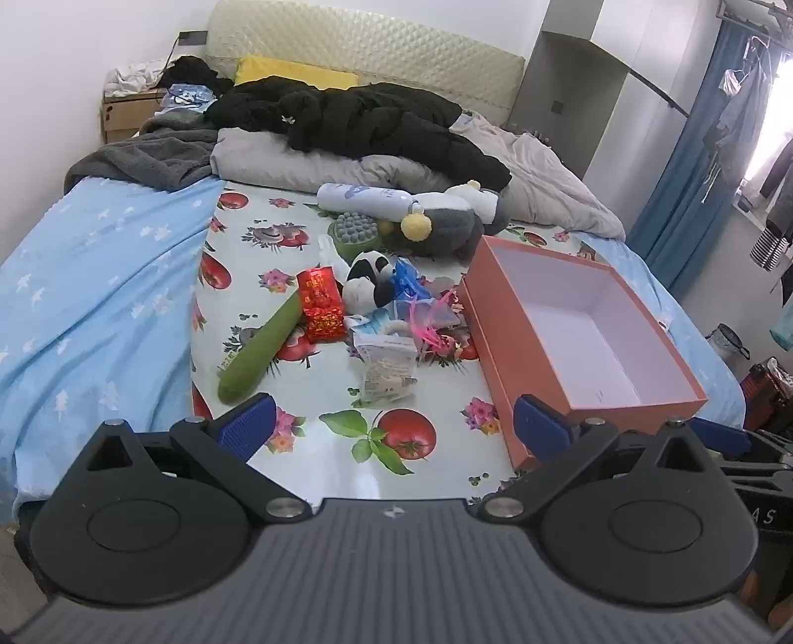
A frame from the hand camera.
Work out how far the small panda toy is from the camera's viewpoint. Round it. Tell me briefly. It's about 0.52 m away.
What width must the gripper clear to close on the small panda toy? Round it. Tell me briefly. I'd say 0.07 m.
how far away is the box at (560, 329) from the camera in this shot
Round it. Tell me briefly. The depth is 0.64 m.
